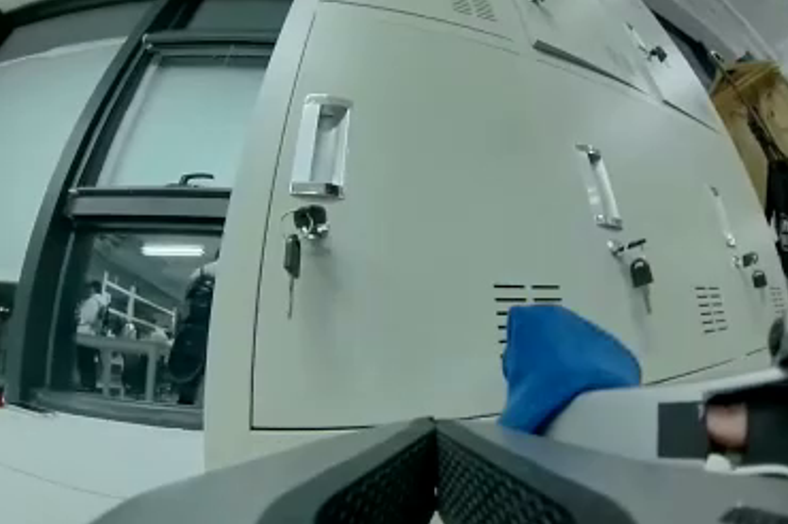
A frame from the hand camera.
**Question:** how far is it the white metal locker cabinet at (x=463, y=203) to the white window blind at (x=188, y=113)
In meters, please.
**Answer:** 1.357

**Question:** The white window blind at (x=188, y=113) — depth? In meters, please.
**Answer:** 1.034

